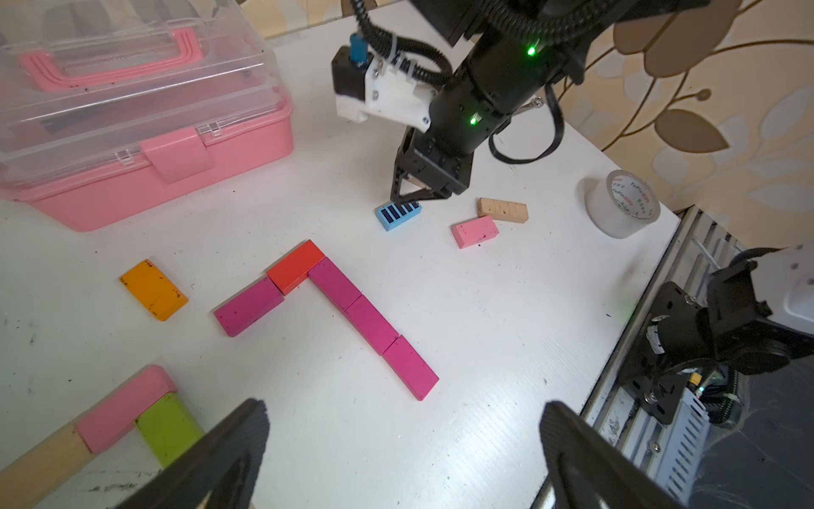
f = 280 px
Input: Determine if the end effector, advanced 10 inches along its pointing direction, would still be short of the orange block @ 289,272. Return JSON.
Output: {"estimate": false}
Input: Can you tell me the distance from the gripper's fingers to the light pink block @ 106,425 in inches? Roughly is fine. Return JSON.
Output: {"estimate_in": 11}
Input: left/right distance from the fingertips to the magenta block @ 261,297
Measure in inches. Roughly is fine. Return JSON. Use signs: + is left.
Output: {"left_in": 6}
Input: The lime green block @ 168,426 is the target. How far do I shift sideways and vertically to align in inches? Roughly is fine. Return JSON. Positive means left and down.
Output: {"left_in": 8, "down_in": 6}
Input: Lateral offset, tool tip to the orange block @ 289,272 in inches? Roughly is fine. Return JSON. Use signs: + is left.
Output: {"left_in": 5}
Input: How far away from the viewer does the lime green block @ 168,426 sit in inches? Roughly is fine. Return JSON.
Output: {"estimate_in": 9}
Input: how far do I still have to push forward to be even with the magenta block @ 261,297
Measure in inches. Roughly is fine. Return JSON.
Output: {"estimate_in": 7}
